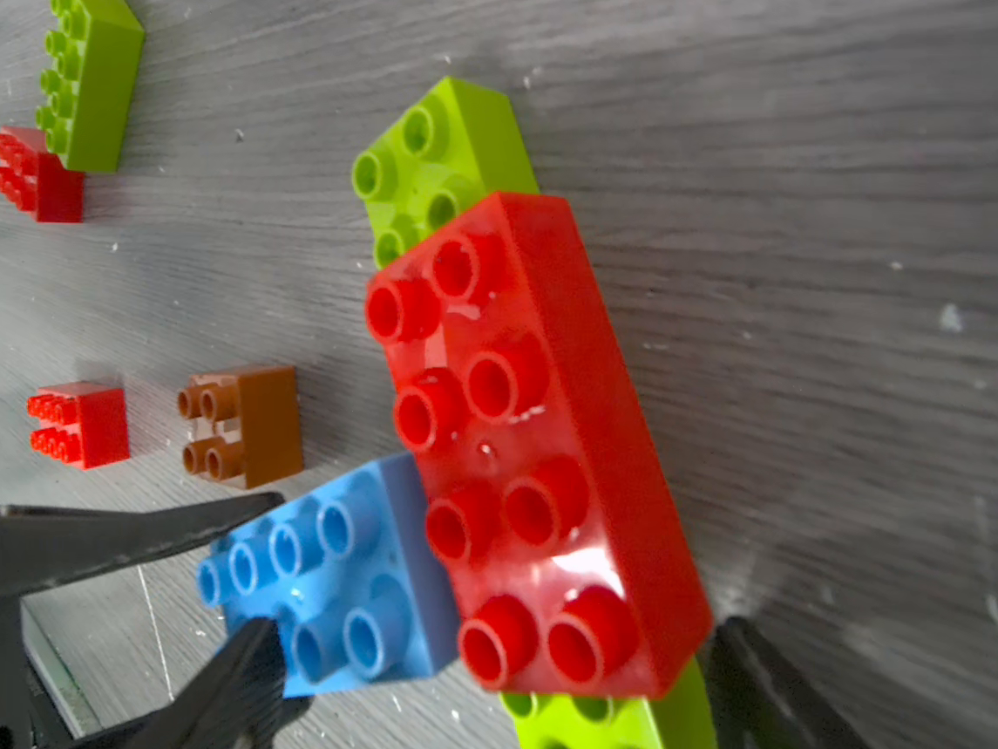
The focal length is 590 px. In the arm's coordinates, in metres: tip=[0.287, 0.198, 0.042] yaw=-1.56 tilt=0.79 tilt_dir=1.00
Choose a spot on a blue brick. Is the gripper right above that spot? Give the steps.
Blue brick: at (336, 568)
Spot straight below the gripper: (509, 643)
Offset right in the image ≈ -0.026 m
Offset up in the image ≈ 0.009 m
Image right, in the arm's axes = (cos(yaw), sin(yaw)) = (cos(-1.56), sin(-1.56)) = (0.011, -1.000)
Image up, in the arm's axes = (-sin(yaw), cos(yaw)) = (1.000, 0.011)
Move = offset right × image right + offset up × image up = -0.026 × (0.011, -1.000) + 0.009 × (1.000, 0.011) = (0.009, 0.026) m
New position = tip + move = (0.287, 0.198) + (0.009, 0.026) = (0.296, 0.224) m
Length of the move = √(0.009² + 0.026²) = 0.028 m
Lined up (within 0.02 m)? 0.028 ≥ 0.02, so no
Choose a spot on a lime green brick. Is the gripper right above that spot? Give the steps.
Lime green brick: at (445, 158)
Spot straight below the gripper: (509, 643)
Offset right in the image ≈ -0.018 m
Offset up in the image ≈ 0.075 m
Image right, in the arm's axes = (cos(yaw), sin(yaw)) = (cos(-1.56), sin(-1.56)) = (0.011, -1.000)
Image up, in the arm's axes = (-sin(yaw), cos(yaw)) = (1.000, 0.011)
Move = offset right × image right + offset up × image up = -0.018 × (0.011, -1.000) + 0.075 × (1.000, 0.011) = (0.075, 0.019) m
New position = tip + move = (0.287, 0.198) + (0.075, 0.019) = (0.362, 0.217) m
Length of the move = √(0.075² + 0.019²) = 0.077 m
Lined up (within 0.02 m)? 0.077 ≥ 0.02, so no
